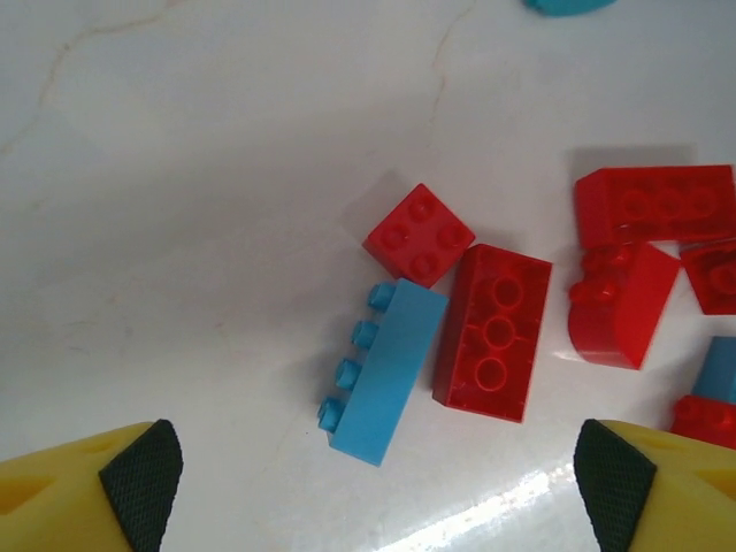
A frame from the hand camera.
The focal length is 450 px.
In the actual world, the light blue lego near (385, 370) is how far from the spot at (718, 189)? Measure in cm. 16.4 centimetres
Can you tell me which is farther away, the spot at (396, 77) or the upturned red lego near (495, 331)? The spot at (396, 77)
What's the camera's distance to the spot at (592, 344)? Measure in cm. 18.6 centimetres
